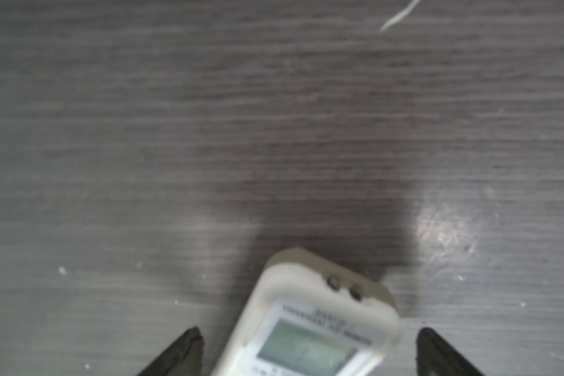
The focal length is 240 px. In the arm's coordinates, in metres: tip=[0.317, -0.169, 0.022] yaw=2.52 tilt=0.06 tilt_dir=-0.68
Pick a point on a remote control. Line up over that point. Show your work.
Remote control: pixel (300, 354)
Spot straight below the gripper: (304, 345)
Gap right in the image ≈ -0.001 m
Gap up in the image ≈ 0.008 m (measured parallel to the ground, though from here the point appears below the landing spot)
Image right, in the arm's axes = (cos(yaw), sin(yaw)) = (cos(2.52), sin(2.52)) = (-0.813, 0.582)
Image up, in the arm's axes = (-sin(yaw), cos(yaw)) = (-0.582, -0.813)
Move = gap right * image right + gap up * image up = -0.001 * (-0.813, 0.582) + 0.008 * (-0.582, -0.813) = (-0.004, -0.007) m
Target = tip + move = (0.317, -0.169) + (-0.004, -0.007) = (0.313, -0.176) m
Length of the move = sqrt((-0.004)^2 + (-0.007)^2) = 0.008 m
Lined up already (within 0.02 m)? 0.008 < 0.02, so yes
